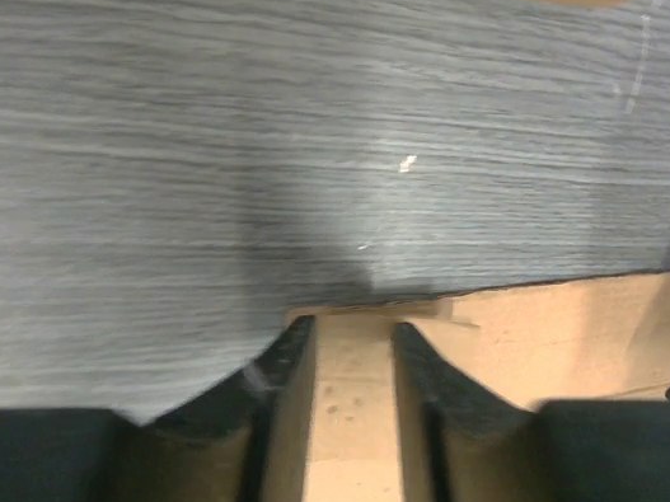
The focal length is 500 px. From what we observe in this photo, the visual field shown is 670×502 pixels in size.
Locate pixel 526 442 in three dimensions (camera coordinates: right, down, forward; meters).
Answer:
(0.015, 0.015, 0.039)

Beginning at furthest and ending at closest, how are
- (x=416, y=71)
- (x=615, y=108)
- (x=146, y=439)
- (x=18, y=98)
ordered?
(x=615, y=108)
(x=416, y=71)
(x=18, y=98)
(x=146, y=439)

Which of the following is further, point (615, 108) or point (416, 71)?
point (615, 108)

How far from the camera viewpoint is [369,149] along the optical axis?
140 mm

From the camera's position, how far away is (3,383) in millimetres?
135

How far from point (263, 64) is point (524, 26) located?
0.244ft

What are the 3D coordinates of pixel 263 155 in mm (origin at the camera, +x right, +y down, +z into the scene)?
(-19, -25, 132)

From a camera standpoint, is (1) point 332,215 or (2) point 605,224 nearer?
(1) point 332,215

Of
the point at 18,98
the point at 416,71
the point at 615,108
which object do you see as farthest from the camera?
the point at 615,108

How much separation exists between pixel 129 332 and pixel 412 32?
4.39 inches

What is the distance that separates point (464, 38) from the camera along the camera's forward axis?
0.136 metres

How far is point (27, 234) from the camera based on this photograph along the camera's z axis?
0.405 ft

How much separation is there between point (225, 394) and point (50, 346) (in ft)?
0.241

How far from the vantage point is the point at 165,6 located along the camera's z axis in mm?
114

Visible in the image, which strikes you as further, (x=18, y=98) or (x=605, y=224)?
(x=605, y=224)

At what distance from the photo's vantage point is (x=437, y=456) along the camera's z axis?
0.196ft

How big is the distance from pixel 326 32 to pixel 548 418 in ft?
0.374

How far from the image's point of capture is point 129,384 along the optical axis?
14.5 cm

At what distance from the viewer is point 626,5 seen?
0.145 metres

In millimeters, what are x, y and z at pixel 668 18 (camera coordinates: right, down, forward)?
(103, -72, 151)

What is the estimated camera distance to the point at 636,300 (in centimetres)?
19.3

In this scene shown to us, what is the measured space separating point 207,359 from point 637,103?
159 millimetres

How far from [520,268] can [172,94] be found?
12.3 cm
